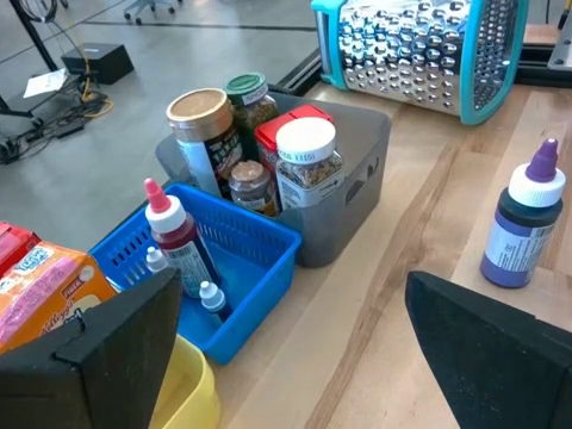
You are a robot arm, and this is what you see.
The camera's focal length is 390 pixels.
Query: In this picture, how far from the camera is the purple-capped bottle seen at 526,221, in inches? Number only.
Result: 9.6
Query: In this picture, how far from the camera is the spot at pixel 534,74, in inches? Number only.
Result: 18.7
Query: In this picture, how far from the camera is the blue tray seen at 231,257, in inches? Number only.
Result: 14.3
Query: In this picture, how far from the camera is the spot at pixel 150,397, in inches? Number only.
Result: 3.3
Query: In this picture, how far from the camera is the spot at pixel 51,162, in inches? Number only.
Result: 88.9
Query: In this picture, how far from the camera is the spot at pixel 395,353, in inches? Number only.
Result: 10.9
